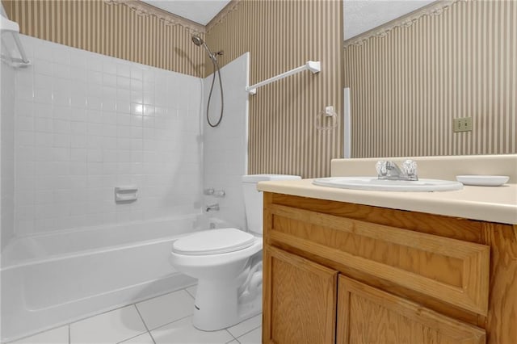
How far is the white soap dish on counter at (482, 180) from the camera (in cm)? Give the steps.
Opposite edges: (456, 180), (509, 180)
Real size ≈ 17.0 cm
Size in the image = 509 - 456 = 53 px
Focal length ≈ 250 px
Distance from the camera = focal length × real size / size in the image = 250 × 17.0 / 53 = 80.2 cm
